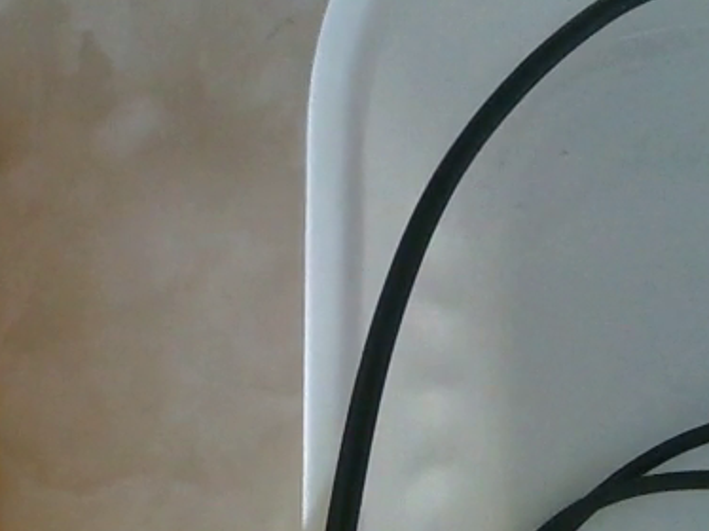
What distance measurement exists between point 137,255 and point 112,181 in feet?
0.060

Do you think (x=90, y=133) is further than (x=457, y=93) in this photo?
Yes

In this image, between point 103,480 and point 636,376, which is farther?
point 103,480

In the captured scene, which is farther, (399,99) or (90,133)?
(90,133)

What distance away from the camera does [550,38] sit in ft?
0.451

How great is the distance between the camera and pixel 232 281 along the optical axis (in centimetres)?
16.1

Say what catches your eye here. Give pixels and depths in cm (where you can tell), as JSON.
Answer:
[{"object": "white plastic tray", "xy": [347, 152]}, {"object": "thin black cable", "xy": [454, 171]}, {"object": "tabletop", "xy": [145, 249], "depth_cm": 16.7}]

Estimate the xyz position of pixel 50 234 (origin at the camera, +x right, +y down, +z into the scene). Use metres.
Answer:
(-0.072, -0.007, 0.174)

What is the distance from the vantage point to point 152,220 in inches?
6.57

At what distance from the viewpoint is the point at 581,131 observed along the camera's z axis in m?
0.148

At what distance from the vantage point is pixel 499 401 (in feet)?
0.480

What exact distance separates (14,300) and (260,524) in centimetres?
8.0

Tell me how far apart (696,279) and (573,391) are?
3.0 cm

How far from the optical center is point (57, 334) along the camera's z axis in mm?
171

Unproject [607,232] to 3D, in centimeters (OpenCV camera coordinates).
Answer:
(4.8, -0.6, 14.5)

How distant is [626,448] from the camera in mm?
141

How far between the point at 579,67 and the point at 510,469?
79mm

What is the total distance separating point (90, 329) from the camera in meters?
0.168
